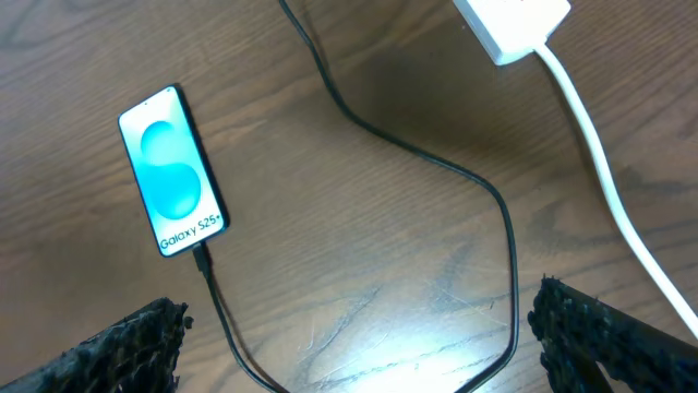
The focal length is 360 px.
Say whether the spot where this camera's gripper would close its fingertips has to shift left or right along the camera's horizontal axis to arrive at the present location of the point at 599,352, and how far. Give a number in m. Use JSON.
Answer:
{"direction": "right", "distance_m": 0.052}

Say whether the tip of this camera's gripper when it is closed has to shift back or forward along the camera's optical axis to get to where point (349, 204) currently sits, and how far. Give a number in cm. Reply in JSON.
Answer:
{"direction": "forward", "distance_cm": 21.3}

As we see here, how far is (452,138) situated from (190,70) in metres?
0.264

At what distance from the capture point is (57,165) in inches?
14.74

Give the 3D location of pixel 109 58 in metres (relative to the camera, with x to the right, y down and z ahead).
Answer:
(-0.253, -0.146, 0.377)

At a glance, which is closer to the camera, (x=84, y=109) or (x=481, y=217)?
(x=481, y=217)

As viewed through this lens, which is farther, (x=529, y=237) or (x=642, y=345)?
(x=529, y=237)

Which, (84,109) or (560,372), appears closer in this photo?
(560,372)

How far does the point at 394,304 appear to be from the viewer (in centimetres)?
29.1

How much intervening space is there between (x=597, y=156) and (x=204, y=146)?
1.091ft

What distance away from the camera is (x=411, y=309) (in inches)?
11.34

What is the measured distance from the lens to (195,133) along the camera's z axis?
342 millimetres

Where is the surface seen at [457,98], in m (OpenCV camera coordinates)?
(0.095, -0.081, 0.300)

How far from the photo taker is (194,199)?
1.075 ft

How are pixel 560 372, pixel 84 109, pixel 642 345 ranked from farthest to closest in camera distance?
1. pixel 84 109
2. pixel 560 372
3. pixel 642 345

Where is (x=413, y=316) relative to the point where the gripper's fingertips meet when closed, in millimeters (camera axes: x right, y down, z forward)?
(56, 64, 192)

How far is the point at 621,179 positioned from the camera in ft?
0.876

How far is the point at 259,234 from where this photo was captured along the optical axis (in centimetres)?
32.1

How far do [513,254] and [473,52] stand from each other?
17.2 cm

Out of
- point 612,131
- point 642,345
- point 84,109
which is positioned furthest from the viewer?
point 84,109

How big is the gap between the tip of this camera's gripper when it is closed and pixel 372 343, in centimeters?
21.6

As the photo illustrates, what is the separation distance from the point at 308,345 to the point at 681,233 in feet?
0.979

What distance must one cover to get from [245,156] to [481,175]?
21.0cm

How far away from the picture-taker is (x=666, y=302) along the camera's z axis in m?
0.254

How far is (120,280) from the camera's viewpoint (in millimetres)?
344

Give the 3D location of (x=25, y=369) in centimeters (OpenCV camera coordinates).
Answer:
(-32.2, 17.6, 35.4)

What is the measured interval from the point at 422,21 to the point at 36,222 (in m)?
0.441
